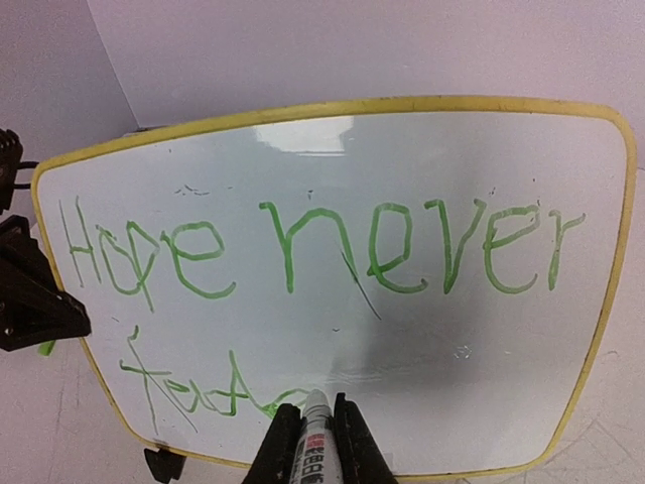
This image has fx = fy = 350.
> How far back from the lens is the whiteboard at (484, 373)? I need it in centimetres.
15.1 cm
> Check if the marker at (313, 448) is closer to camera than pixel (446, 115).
yes
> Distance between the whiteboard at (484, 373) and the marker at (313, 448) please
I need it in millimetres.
121 mm
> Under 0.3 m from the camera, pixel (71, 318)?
yes
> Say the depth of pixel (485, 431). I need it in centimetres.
16.5 cm
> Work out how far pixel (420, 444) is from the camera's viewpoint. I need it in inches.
6.9 in
